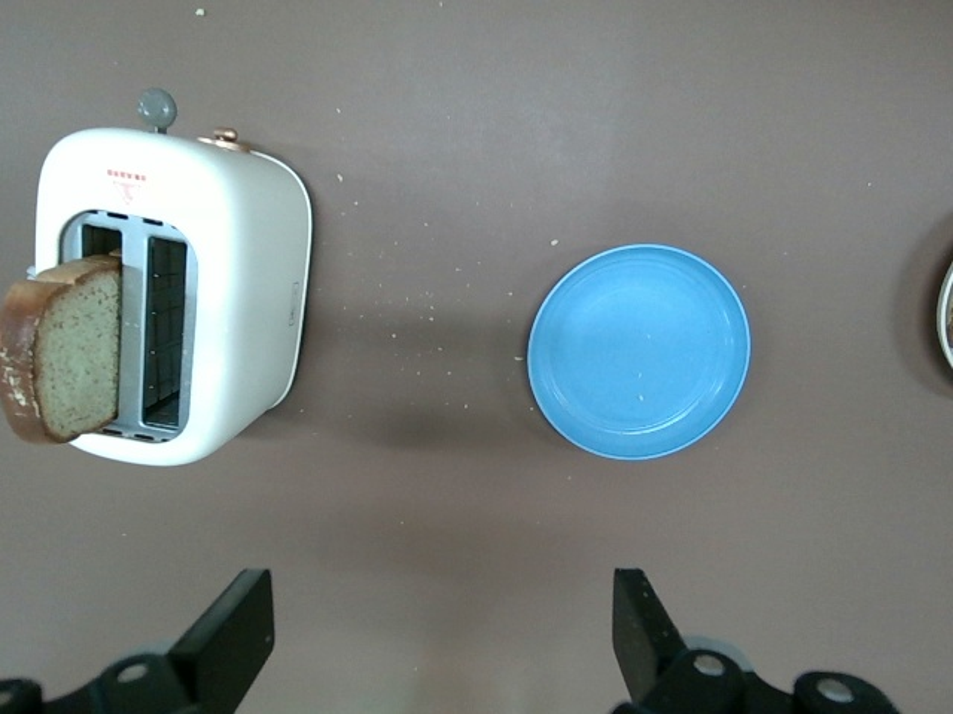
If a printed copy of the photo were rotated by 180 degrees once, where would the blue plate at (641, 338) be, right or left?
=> left
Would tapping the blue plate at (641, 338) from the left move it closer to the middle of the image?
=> no
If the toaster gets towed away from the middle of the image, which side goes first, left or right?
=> left
